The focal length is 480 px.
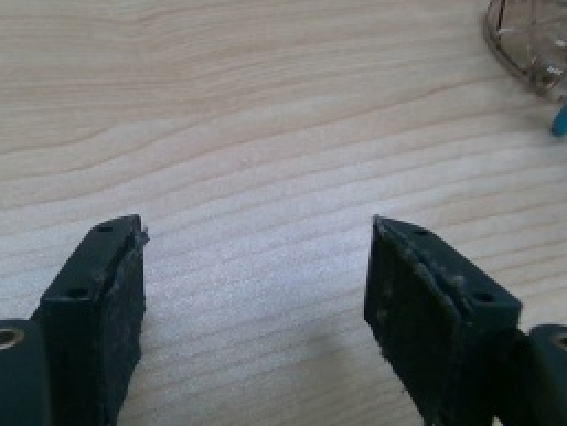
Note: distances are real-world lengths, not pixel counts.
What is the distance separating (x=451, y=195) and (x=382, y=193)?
22 millimetres

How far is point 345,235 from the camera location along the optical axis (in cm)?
13.4

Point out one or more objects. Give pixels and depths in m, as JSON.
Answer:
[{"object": "cup", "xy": [565, 23], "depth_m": 0.172}]

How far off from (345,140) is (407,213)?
0.097 feet

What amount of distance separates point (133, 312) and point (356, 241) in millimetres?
69

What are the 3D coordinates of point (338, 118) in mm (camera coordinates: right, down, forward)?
(17, -30, 159)

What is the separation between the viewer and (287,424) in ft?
0.336

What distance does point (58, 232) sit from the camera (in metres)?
0.113

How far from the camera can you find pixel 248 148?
143 mm

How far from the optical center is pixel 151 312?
0.108 metres

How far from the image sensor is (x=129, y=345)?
80 millimetres

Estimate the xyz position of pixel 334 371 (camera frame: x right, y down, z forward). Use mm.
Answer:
(11, 36, 112)

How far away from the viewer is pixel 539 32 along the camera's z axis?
0.180m

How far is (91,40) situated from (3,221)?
2.88 inches

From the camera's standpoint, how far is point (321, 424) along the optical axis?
0.104m

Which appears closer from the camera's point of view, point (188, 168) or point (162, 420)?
point (162, 420)

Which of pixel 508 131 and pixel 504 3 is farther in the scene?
pixel 504 3

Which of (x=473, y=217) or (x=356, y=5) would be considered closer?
(x=473, y=217)
